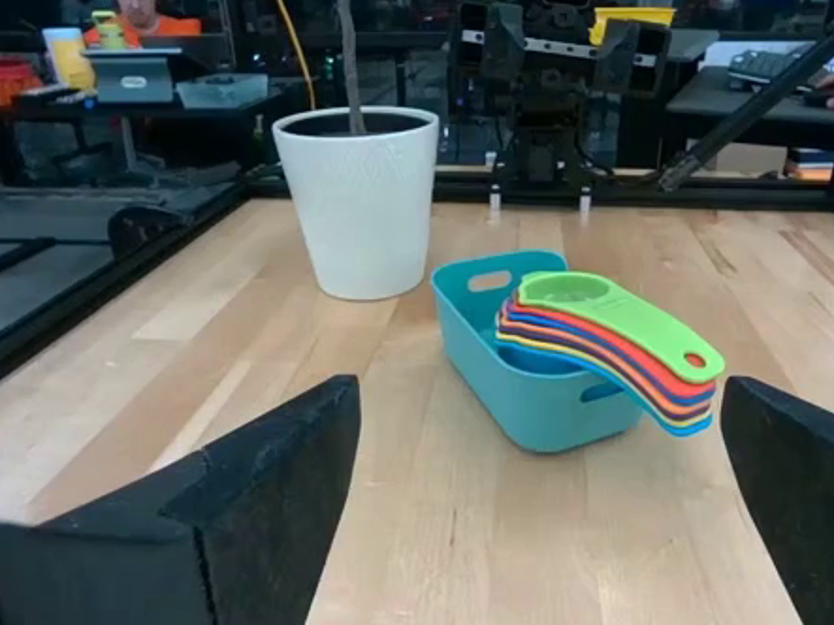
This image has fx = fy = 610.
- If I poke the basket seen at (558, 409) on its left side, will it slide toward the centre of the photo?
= no
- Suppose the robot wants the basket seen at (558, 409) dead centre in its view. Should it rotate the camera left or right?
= right
